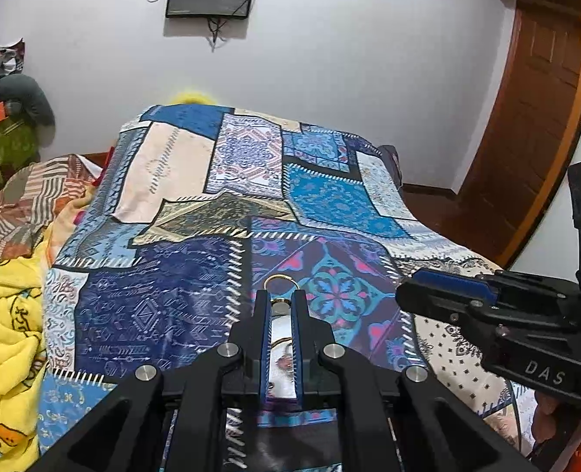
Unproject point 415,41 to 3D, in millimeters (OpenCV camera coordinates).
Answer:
(772, -1172, 1164)

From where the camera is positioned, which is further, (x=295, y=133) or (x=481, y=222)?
(x=481, y=222)

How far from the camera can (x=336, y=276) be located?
305 mm

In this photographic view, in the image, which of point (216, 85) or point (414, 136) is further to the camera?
point (414, 136)

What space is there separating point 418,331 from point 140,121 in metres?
0.701

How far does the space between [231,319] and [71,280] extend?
225 mm

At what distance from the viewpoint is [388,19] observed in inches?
41.74

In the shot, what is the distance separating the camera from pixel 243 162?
0.599 metres

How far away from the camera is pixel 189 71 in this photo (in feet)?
3.572

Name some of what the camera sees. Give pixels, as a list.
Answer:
- thin gold bangle (282, 285)
- wooden door (534, 126)
- yellow blanket (0, 343)

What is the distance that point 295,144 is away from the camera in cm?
69.1

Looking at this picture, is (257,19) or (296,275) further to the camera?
(257,19)

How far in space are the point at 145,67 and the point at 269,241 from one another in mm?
1288

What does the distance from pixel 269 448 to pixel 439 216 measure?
1.998 m

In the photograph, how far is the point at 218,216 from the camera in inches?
15.28

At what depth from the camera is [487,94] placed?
4.792 feet

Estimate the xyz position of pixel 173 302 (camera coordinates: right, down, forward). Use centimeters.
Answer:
(-11.2, 6.3, 23.2)

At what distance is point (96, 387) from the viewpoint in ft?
0.606
